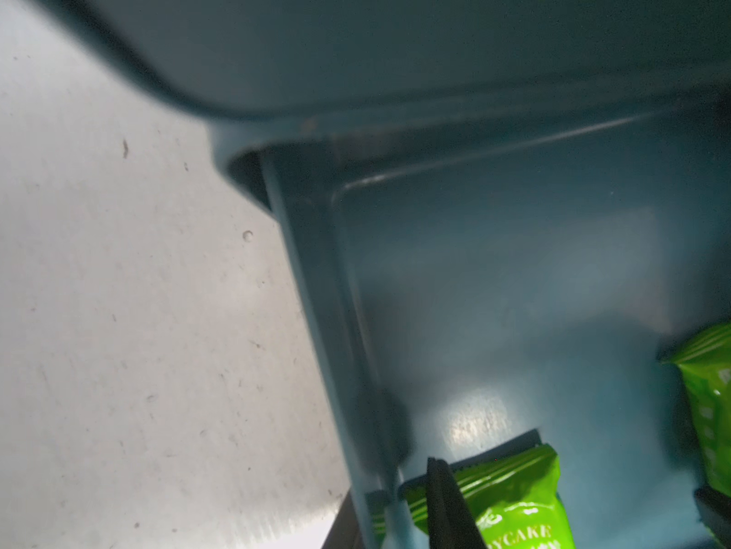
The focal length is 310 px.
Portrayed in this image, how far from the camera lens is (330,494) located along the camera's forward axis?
10.9cm

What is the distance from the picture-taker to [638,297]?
114 millimetres

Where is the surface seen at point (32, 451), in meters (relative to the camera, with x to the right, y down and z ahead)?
(-0.110, 0.055, 0.103)

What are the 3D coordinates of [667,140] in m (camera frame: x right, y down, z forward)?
(0.113, -0.047, 0.113)

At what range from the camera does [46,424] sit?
0.340 ft

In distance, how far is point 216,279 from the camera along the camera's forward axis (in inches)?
4.25

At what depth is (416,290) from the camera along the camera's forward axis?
110 millimetres

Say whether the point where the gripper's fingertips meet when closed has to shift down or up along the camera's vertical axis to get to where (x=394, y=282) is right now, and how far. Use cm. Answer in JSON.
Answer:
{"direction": "up", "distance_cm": 5.0}

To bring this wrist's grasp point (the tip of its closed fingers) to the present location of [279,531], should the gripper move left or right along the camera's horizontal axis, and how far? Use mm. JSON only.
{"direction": "left", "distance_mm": 33}

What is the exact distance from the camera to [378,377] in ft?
0.361

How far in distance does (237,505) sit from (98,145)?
12.5cm

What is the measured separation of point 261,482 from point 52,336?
8.4cm

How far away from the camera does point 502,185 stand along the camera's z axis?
109 mm

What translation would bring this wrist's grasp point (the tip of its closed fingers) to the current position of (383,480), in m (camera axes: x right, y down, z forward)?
(0.004, 0.014, 0.010)

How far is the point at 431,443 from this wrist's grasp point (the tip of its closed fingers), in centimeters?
2.7

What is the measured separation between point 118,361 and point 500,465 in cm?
13.7

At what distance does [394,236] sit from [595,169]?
7.8 centimetres

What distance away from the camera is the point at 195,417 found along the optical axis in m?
0.107

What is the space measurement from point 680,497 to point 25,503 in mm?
240

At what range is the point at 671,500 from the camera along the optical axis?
0.117m

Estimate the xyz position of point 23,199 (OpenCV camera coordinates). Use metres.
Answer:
(-0.113, -0.023, 0.104)

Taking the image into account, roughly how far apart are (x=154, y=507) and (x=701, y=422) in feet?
0.672
